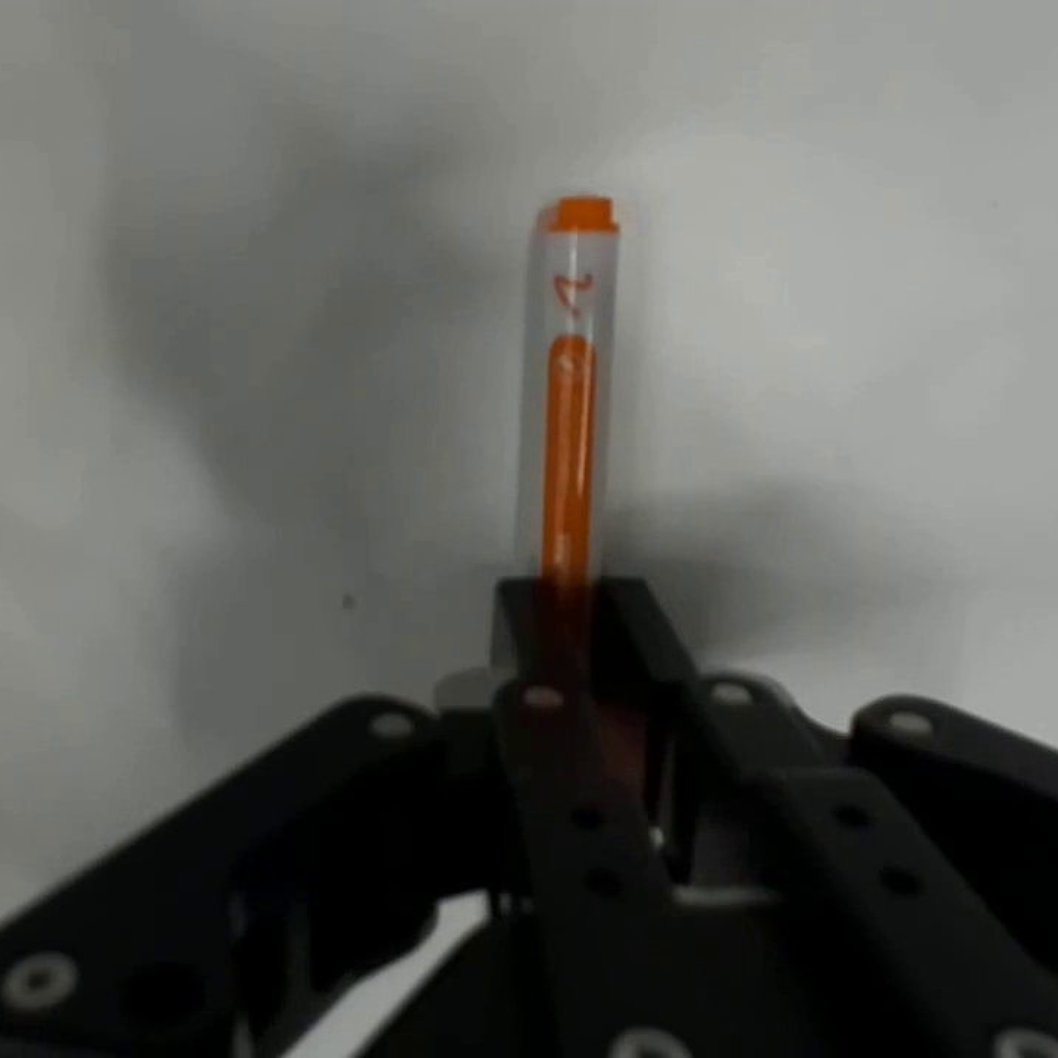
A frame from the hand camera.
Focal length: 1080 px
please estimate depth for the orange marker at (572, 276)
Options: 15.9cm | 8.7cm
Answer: 15.9cm
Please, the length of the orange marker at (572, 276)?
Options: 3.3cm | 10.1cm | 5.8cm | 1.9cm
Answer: 5.8cm
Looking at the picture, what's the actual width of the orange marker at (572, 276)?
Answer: 1.2cm.
